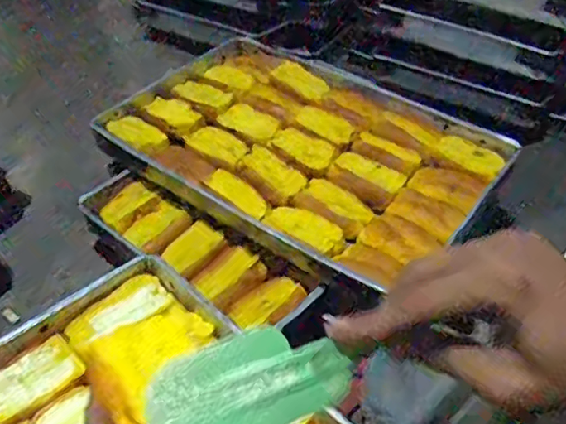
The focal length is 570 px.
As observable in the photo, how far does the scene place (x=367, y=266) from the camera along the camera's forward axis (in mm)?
807

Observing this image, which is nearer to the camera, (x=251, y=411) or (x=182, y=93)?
(x=251, y=411)

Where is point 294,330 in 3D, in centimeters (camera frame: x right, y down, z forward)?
(1.7, 17.8, 85.6)

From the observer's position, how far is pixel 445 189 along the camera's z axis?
919mm

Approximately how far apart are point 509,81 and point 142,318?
38.28 inches

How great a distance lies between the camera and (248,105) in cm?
107.0

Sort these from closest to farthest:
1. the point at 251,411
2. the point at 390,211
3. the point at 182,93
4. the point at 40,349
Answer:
the point at 251,411 < the point at 40,349 < the point at 390,211 < the point at 182,93

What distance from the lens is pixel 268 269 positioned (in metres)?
0.881

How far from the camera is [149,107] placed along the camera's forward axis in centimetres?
105.0

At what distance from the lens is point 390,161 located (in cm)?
94.7

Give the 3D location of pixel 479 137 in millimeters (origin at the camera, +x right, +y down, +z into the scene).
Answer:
(342, -130, 985)

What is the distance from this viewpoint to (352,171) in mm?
935

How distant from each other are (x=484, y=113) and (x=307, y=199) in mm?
652

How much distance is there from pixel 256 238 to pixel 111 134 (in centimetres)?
33.2

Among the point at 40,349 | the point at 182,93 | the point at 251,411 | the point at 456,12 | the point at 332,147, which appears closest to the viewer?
the point at 251,411

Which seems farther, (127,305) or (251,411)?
(127,305)

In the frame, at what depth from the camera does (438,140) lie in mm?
1004

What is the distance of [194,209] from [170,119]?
0.196 metres

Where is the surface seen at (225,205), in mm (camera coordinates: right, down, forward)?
(-85, -9, 836)

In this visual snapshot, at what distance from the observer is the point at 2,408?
553 mm

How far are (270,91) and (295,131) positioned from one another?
148mm

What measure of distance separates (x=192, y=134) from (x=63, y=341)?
0.483m
